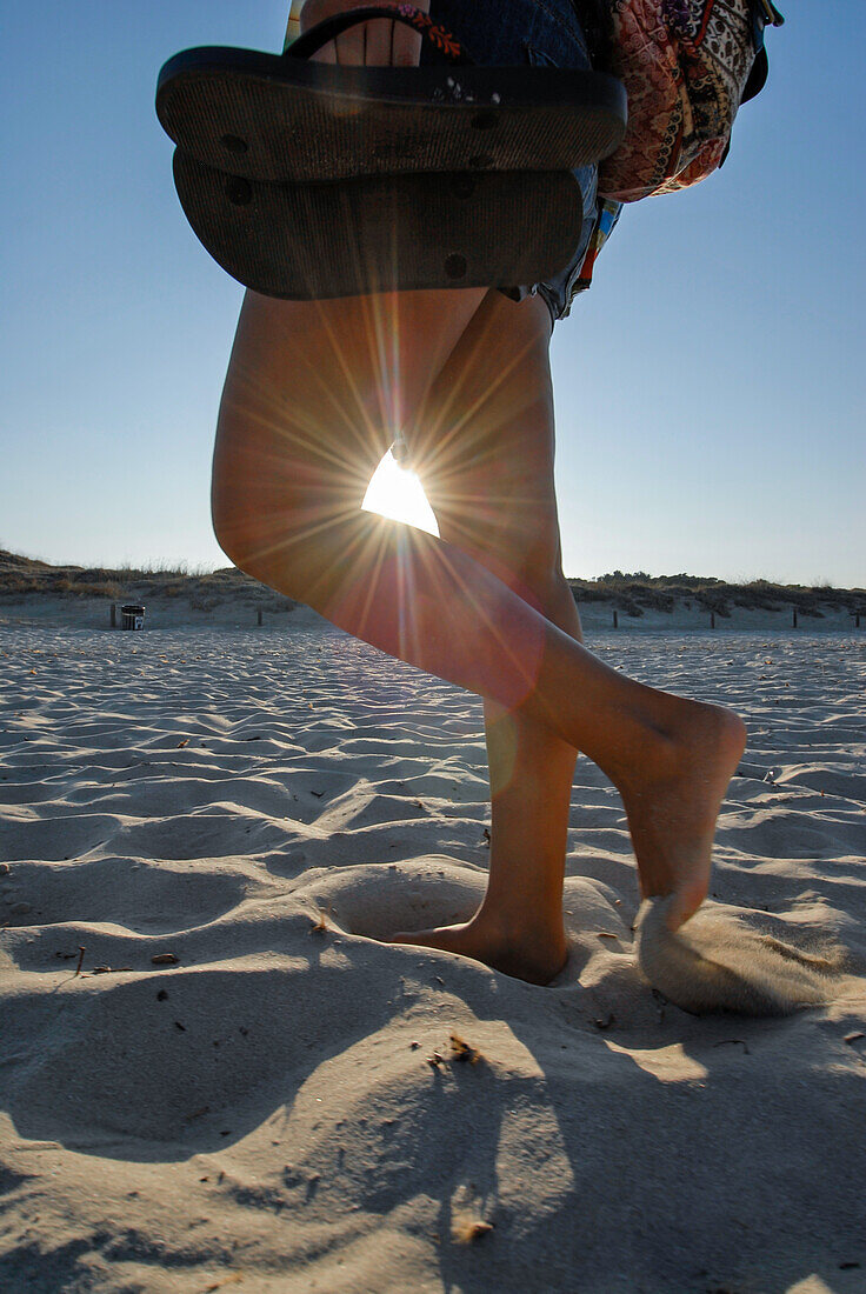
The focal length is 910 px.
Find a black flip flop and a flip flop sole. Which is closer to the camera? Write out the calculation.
Black flip flop: at (380, 231), depth ≈ 55.7 cm
Flip flop sole: at (382, 118), depth ≈ 50.0 cm
Depths: 50.0 < 55.7
Closer to the camera: flip flop sole
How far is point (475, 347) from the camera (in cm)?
73.5
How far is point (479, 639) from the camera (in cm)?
58.9
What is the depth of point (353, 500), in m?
0.66
